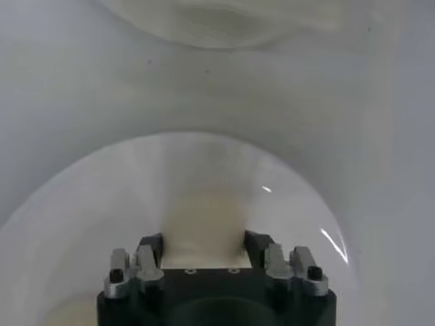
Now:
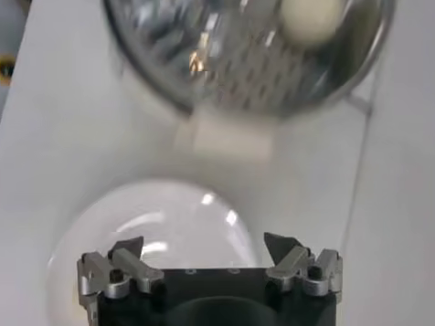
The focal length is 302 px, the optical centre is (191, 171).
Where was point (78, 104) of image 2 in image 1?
out of view
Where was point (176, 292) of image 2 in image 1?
on the gripper
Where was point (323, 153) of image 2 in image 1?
[422, 67]
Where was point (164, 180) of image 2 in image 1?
[169, 137]
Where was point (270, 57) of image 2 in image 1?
out of view
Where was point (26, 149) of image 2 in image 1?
out of view
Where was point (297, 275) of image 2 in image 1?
on the gripper
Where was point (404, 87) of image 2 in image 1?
out of view
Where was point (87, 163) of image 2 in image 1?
[16, 125]
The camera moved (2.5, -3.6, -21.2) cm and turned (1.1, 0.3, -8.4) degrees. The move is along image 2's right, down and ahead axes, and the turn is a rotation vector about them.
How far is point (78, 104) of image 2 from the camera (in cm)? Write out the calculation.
In image 1: out of view, so can't triangulate
Estimated depth ~ 43.4 cm
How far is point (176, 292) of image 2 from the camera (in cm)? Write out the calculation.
In image 1: it moves with the camera, so can't triangulate
Estimated depth ~ 14.7 cm
